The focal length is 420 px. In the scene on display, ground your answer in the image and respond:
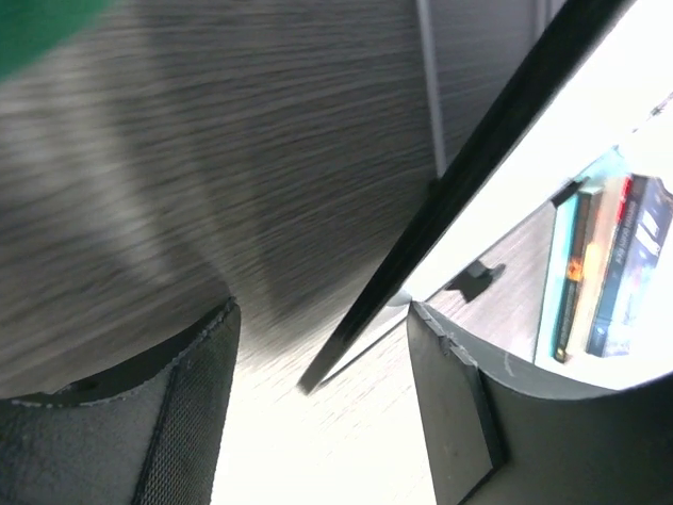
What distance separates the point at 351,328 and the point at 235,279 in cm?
4.5

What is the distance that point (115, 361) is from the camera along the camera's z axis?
0.407ft

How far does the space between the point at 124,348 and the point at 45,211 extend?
4.6cm

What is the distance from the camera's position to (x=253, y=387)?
165 millimetres

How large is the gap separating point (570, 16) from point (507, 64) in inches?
8.38

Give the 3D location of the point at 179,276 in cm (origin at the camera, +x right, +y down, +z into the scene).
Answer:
(-5.0, 0.8, 13.4)

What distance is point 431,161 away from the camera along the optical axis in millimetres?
222

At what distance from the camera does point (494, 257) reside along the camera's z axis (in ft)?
1.00

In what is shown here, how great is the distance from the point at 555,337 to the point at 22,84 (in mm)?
492

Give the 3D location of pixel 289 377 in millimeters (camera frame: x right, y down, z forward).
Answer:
(-20, 53, 178)

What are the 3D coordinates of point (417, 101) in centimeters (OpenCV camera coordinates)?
(4.0, -7.3, 20.4)

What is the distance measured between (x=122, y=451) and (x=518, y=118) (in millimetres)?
93

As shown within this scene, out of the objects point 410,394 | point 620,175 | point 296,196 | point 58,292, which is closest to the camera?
point 58,292

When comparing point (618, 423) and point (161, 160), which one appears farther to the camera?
point (161, 160)

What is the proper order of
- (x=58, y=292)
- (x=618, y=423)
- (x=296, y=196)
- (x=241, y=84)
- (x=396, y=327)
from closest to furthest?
(x=618, y=423)
(x=58, y=292)
(x=241, y=84)
(x=296, y=196)
(x=396, y=327)

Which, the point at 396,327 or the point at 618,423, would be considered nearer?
the point at 618,423

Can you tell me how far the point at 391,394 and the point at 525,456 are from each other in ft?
0.60

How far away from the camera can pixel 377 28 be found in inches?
6.87

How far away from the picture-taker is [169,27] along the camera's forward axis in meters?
0.12

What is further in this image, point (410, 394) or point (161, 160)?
point (410, 394)

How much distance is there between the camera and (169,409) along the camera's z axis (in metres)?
0.08

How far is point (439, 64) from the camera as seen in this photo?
0.21 meters

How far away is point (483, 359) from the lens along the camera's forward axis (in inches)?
3.54
